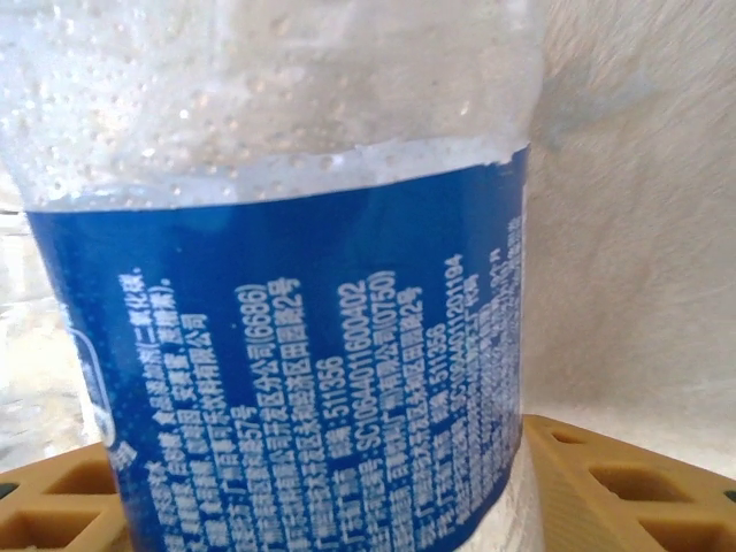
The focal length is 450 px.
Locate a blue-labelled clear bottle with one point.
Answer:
(289, 403)

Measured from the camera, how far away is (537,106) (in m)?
0.084

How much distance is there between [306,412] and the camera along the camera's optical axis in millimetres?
50

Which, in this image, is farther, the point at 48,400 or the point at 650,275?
the point at 48,400

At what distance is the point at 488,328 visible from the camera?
6.1 centimetres

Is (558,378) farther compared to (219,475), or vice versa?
(558,378)

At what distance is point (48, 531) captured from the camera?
0.060 meters

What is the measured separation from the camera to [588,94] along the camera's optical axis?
81 mm

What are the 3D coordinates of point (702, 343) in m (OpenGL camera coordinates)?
(0.067, -0.014, -0.090)

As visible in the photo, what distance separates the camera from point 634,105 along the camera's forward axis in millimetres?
79

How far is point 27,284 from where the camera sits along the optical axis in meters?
0.139

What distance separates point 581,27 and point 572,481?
0.243 ft

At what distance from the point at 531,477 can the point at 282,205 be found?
0.206ft

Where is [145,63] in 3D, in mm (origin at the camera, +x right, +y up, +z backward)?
(-23, 22, -48)

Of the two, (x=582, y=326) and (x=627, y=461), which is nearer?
(x=627, y=461)

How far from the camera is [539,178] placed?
0.289ft
